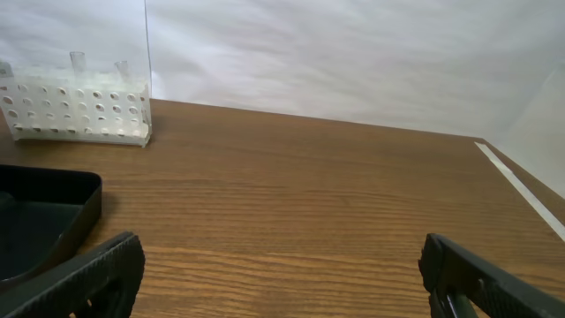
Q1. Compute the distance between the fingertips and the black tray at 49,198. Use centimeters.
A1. ~34.1cm

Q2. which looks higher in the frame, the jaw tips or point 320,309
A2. the jaw tips

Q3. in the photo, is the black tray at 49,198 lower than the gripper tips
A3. no

